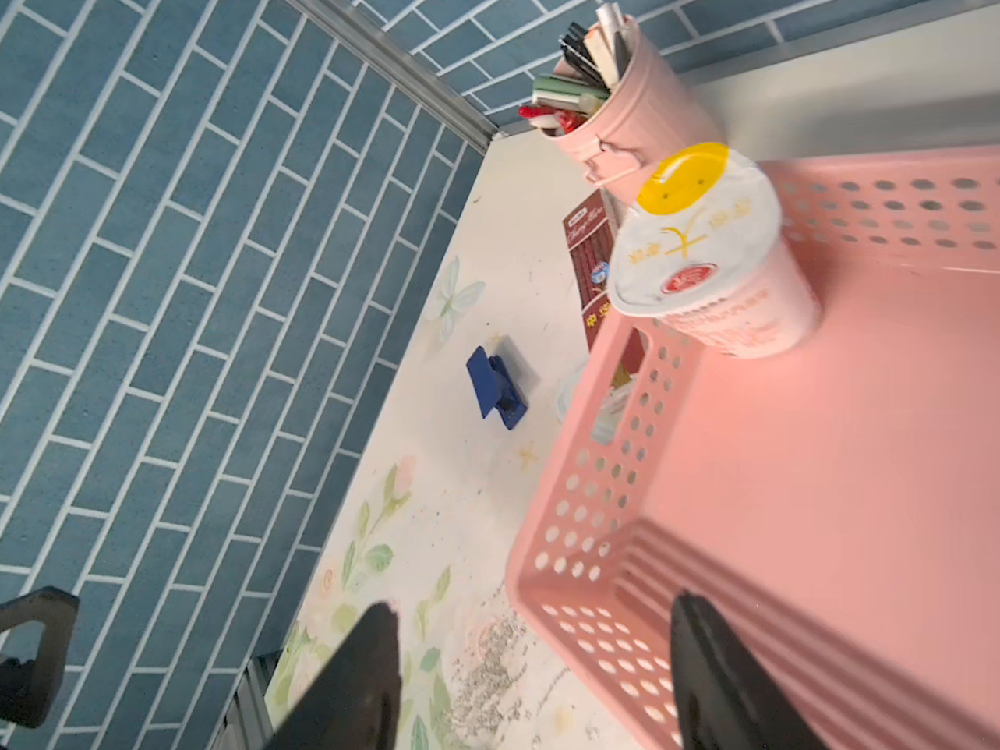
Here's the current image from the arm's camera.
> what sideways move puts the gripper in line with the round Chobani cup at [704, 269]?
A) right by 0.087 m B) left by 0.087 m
A) right by 0.087 m
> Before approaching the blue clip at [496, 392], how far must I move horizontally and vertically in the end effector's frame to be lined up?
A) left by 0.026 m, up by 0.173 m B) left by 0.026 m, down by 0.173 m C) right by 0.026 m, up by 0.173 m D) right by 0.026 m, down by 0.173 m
B) left by 0.026 m, down by 0.173 m
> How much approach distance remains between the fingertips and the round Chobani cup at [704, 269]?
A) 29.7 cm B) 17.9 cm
B) 17.9 cm
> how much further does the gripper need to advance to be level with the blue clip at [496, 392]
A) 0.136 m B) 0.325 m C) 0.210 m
B) 0.325 m
